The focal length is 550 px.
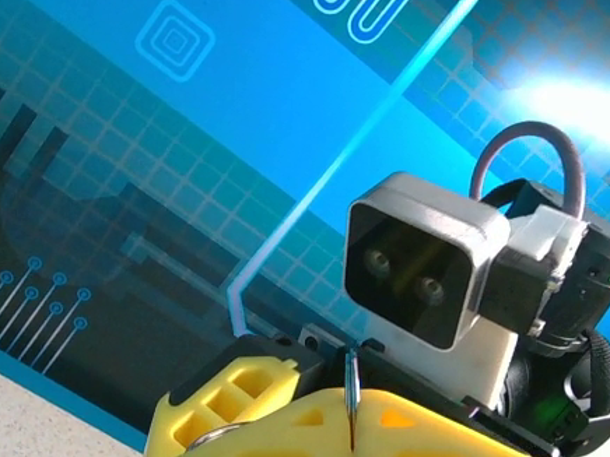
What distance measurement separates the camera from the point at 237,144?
692 mm

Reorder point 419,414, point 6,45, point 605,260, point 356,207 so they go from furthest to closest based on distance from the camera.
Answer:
point 6,45
point 605,260
point 356,207
point 419,414

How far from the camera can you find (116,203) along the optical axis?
714 mm

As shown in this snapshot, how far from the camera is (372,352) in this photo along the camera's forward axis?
18.8 cm

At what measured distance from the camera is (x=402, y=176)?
16.3 cm

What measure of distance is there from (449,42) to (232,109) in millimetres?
279

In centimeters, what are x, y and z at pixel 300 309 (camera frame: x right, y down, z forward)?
(-0.6, 11.2, 76.1)

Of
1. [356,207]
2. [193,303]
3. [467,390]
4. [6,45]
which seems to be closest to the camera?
[356,207]

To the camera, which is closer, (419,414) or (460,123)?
(419,414)

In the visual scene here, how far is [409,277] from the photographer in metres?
0.158

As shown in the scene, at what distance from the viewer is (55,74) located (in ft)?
2.187

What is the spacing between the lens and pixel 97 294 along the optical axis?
752 millimetres

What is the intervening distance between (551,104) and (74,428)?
74.7 cm

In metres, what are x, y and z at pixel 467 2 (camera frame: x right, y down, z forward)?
(0.196, -0.273, 0.638)

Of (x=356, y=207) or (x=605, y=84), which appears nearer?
(x=356, y=207)

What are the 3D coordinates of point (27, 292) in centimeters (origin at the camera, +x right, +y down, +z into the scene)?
(-36.8, 8.5, 75.1)

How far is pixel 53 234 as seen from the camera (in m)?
0.727

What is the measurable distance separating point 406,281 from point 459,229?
2.5cm

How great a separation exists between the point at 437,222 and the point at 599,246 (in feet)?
0.330

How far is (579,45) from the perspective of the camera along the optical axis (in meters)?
0.652

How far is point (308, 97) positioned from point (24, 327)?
0.495 meters

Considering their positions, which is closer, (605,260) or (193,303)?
(605,260)

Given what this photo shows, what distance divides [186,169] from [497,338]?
0.580 meters
